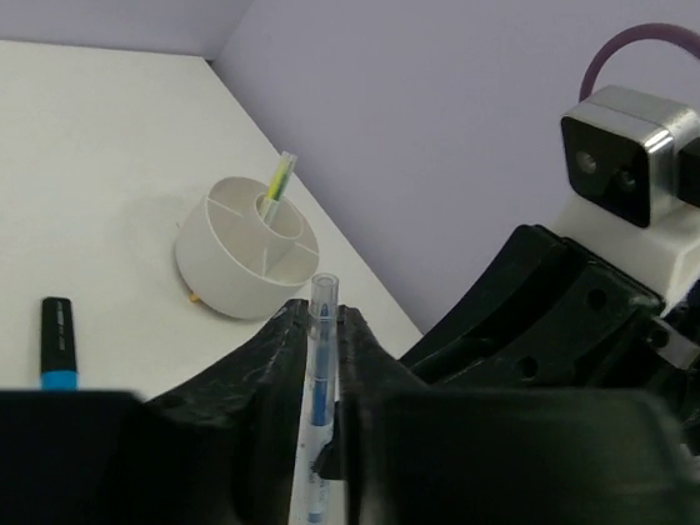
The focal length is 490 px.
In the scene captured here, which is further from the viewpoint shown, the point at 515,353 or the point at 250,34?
the point at 250,34

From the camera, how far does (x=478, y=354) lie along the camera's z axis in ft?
0.62

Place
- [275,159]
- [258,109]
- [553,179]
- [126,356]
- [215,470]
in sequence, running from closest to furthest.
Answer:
[215,470]
[126,356]
[553,179]
[275,159]
[258,109]

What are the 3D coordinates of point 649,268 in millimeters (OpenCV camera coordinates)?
(109, 2, 180)

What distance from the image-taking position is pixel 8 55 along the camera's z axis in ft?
1.82

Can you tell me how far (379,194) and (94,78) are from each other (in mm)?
451

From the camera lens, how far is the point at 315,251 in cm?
57.6

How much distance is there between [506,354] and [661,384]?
5.9 cm

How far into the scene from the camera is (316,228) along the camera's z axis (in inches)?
30.82

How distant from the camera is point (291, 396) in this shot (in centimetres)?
12.4

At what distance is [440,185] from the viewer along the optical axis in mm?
779

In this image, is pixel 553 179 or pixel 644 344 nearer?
pixel 644 344

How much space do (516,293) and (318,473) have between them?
0.10 metres

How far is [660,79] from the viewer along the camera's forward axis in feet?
2.00

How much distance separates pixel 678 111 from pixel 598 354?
3.47 inches

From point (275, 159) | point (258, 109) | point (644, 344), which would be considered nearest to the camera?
point (644, 344)

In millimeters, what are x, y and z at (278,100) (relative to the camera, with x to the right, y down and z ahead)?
(-127, -286, 862)

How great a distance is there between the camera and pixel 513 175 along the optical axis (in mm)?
727

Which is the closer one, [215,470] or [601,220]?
[215,470]

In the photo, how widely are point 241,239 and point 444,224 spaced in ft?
1.26

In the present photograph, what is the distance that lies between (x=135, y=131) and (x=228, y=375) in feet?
2.05

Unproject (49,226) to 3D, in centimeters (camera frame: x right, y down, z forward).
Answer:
(-29.2, -3.5, 46.7)

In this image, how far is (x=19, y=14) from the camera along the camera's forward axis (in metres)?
0.56
